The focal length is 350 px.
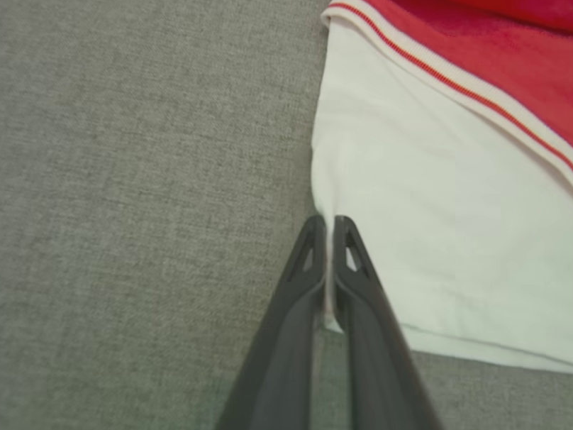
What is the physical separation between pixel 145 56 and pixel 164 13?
0.95 inches

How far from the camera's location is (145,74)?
0.129 metres

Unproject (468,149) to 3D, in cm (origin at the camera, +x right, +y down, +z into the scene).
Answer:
(7.3, -2.6, 13.1)

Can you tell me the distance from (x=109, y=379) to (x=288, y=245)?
0.203ft

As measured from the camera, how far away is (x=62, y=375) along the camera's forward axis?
9.7 cm

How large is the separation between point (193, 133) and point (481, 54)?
0.130 meters

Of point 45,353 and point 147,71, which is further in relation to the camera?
point 147,71

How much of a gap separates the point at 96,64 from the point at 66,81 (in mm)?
12

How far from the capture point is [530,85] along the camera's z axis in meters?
0.141

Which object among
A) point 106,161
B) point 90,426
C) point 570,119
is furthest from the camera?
point 570,119

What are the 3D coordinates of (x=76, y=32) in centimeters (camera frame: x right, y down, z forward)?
(-7.9, -6.9, 13.4)

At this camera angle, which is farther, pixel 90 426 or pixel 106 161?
pixel 106 161

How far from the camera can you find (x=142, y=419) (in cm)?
9.6

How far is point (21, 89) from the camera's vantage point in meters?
0.123

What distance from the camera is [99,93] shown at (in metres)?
0.125

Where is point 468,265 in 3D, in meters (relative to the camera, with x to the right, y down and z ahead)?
(0.065, 0.018, 0.117)

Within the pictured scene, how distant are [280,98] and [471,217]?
85 mm

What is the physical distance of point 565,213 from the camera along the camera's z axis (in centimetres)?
12.5

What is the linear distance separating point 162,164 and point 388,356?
9.2 cm

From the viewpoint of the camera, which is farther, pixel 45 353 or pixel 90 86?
pixel 90 86

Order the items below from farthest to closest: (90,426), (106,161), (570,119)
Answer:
(570,119)
(106,161)
(90,426)

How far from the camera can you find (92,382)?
97mm

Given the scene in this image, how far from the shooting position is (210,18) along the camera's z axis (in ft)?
0.465
